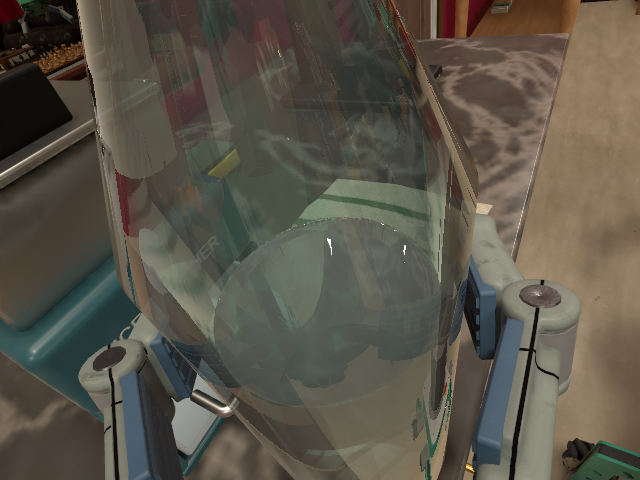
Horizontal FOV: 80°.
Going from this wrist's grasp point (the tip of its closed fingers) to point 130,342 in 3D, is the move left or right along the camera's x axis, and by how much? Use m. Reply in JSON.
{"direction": "left", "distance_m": 0.049}

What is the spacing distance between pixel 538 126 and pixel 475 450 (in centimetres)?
52.8

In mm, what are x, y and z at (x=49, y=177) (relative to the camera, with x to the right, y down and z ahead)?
(-117, -27, 163)

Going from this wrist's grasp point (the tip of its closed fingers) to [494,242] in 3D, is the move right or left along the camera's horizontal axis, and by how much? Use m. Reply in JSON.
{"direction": "right", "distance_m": 0.047}

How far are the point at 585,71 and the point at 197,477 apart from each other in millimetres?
3032

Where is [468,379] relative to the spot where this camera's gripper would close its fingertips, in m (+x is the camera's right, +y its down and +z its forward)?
(0.107, 0.088, 0.148)

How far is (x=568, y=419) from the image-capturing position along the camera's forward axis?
3.389 ft

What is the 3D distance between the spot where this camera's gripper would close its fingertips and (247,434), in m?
0.21

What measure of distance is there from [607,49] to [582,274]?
2.11 m

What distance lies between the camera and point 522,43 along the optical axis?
68.3 cm

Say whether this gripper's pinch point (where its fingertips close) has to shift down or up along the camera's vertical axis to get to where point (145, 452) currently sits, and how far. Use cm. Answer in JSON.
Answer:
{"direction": "down", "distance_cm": 2.6}

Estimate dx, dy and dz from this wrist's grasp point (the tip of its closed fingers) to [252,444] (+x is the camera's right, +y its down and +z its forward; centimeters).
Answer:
(-4.9, 13.4, 14.4)

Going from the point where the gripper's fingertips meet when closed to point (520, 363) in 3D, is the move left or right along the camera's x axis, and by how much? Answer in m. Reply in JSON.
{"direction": "right", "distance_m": 0.035}

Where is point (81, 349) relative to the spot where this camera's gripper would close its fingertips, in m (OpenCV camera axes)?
(-0.112, 0.038, 0.050)

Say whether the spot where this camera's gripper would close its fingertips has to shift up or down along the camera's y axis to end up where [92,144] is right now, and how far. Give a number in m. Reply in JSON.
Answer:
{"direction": "up", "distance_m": 0.057}

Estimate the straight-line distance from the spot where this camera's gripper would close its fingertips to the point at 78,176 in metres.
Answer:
0.13

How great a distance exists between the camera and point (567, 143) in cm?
190.4

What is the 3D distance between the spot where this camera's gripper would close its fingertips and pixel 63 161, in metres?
0.13

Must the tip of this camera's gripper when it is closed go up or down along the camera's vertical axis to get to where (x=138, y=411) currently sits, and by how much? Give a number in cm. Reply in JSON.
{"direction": "down", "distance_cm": 2.2}

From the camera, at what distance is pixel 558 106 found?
216.5 cm
